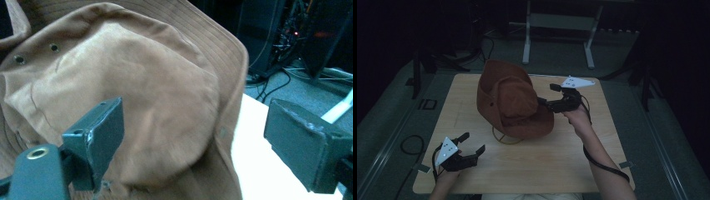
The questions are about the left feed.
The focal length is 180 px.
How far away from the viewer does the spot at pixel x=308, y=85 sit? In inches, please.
61.3 in
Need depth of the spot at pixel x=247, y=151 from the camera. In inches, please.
14.0 in
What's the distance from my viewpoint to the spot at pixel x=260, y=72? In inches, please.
60.6 in
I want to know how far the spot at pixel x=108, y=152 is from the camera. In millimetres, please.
79 mm
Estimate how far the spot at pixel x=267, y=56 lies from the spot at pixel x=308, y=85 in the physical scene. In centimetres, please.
48.5 cm
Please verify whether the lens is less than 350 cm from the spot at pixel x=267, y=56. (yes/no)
yes
